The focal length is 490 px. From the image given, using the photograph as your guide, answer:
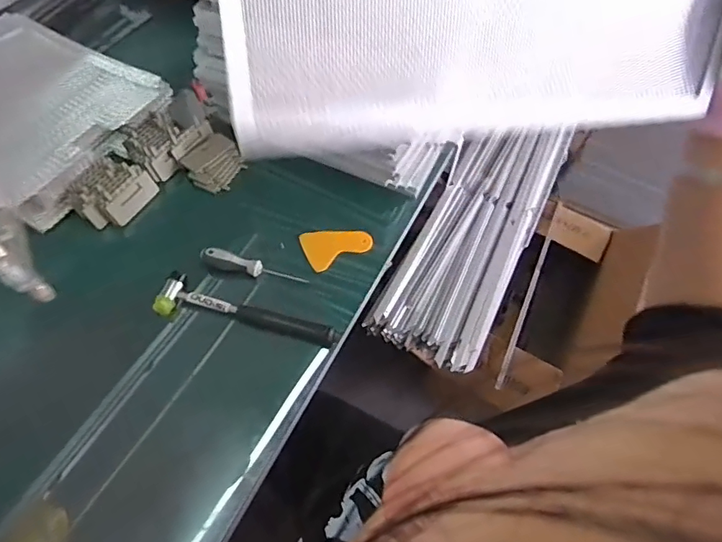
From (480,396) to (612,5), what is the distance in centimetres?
74.6

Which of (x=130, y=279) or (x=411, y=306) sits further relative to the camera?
(x=130, y=279)

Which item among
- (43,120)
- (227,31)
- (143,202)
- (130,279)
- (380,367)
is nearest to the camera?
(227,31)

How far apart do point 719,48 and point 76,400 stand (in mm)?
1102

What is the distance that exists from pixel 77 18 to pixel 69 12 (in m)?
0.02

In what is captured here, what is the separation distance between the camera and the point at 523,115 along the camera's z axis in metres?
0.57

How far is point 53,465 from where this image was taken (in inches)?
37.04

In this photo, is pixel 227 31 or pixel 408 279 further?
pixel 408 279

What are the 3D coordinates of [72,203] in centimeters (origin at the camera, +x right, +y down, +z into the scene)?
(-42.5, -10.0, 73.0)

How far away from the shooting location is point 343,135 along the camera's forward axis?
728mm

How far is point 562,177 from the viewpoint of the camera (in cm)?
160.8

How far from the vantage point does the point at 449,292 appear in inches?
33.34

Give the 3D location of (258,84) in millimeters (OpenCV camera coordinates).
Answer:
(-150, -274, 720)

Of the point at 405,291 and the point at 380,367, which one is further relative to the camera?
the point at 380,367

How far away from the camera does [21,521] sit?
0.89 meters

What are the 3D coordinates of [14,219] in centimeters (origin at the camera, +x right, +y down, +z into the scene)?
(-23.1, -3.4, 33.0)

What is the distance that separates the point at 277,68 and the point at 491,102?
0.31 metres

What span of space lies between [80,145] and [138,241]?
1.039ft

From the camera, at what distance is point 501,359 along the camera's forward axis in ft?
3.17

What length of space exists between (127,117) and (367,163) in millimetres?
384

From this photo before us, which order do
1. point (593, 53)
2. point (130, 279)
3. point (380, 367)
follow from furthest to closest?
point (380, 367) > point (130, 279) > point (593, 53)

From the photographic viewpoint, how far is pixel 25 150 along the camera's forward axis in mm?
861

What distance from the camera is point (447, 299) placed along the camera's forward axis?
0.84 meters
